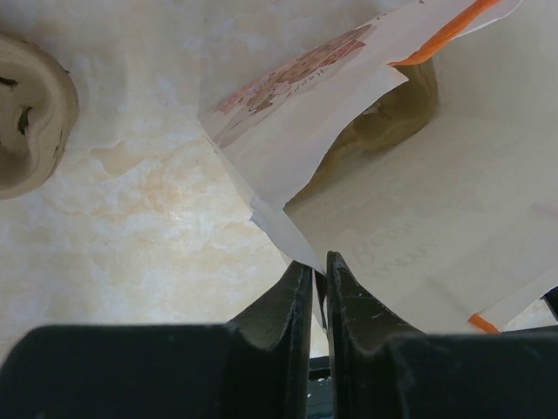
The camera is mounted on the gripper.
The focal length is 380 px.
Q1. Range to the point at (245, 274)? Measure in cm. Answer in JSON.
A1. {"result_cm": 41.8}

Q2. What's the camera depth reading for the point at (99, 98)? Measure in cm. Answer in JSON.
A2. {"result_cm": 33.6}

Q3. Distance of the point at (15, 29) from the lens? Measure in cm. Answer in JSON.
A3. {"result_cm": 30.9}

